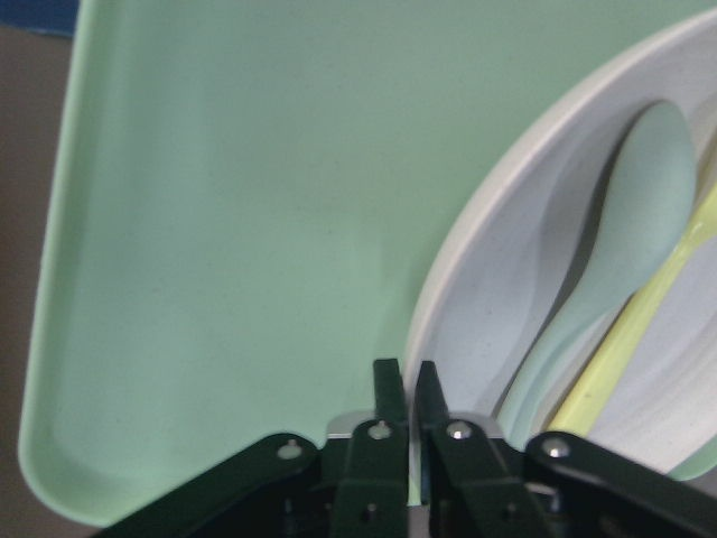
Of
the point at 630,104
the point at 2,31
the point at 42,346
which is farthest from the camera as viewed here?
the point at 630,104

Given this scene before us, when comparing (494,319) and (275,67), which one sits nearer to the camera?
(275,67)

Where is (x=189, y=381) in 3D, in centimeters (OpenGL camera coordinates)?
(-6.0, -3.8, -17.6)

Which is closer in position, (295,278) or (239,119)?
(239,119)

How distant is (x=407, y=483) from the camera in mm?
96

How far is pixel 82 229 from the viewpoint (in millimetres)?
144

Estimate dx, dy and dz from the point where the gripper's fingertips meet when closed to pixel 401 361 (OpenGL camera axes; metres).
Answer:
(0.002, 0.001, -0.049)

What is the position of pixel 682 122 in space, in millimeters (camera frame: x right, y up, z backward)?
(112, 51, -185)

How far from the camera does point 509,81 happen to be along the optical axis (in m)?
0.18

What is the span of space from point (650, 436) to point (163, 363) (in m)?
0.23

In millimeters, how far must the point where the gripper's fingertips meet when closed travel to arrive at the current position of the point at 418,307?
27

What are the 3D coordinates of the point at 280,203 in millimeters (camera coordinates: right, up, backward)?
(-28, 20, -166)

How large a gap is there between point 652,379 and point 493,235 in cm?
13.8

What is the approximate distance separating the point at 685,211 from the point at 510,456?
138 millimetres

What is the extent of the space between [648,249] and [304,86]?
0.455ft

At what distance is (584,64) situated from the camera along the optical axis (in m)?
0.19

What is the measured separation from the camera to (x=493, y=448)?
106 millimetres

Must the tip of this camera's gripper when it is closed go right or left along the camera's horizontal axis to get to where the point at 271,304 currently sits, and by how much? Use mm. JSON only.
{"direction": "left", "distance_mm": 44}

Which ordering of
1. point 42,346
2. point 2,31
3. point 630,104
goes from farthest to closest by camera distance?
point 630,104 > point 42,346 > point 2,31

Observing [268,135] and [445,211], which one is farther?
[445,211]

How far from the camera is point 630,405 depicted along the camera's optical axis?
0.25 meters

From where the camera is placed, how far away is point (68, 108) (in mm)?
132

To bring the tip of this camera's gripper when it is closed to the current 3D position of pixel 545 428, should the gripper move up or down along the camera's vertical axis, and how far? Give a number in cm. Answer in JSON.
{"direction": "down", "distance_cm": 3.2}

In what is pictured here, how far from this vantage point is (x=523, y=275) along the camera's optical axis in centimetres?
19.1

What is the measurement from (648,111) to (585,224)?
44 mm

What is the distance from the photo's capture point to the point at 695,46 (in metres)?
0.17

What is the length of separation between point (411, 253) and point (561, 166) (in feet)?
0.19
